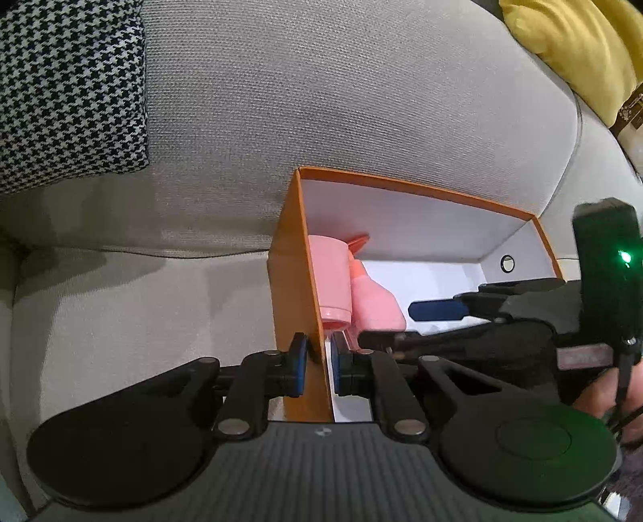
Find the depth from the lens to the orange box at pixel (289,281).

7.6 inches

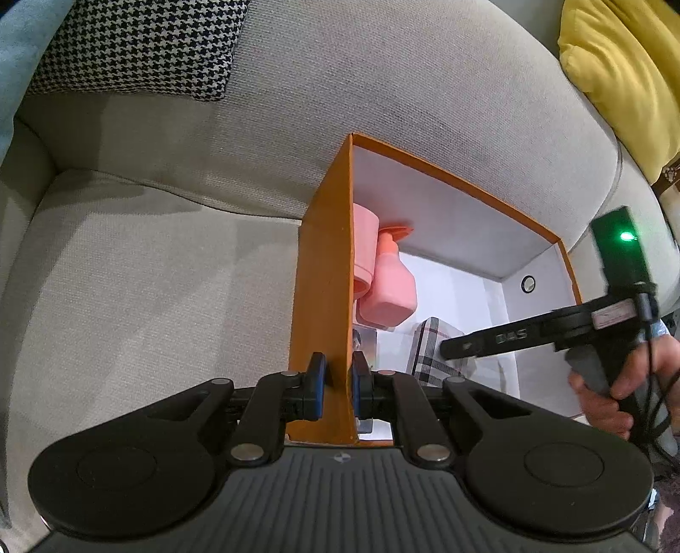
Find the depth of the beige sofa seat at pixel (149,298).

8.3 inches

